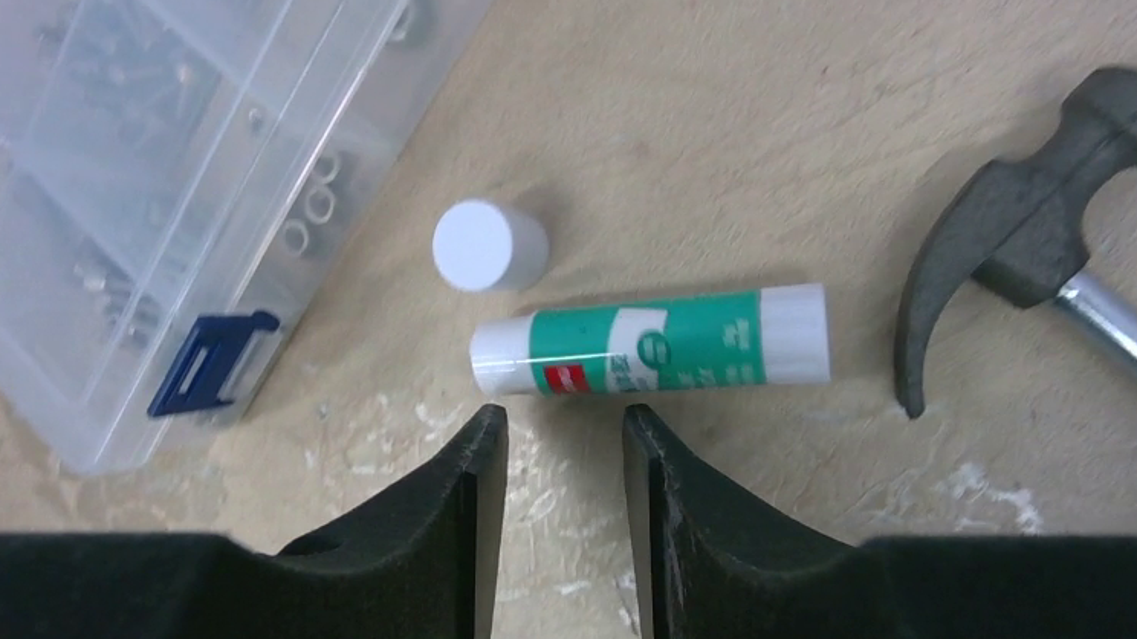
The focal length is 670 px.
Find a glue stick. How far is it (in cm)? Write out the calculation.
Location: (651, 341)
Endpoints: (471, 351), (826, 333)
Size in pixels = √((826 - 471)² + (351 - 333)²) = 355 px
True size ≈ 7.4 cm
Depth = focal length × true size / size in pixels = 670 × 7.4 / 355 = 14.0 cm
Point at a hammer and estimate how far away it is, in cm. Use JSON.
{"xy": [1013, 265], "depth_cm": 11.3}
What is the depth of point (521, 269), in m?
0.15
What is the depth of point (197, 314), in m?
0.14
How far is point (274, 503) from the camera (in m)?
0.19
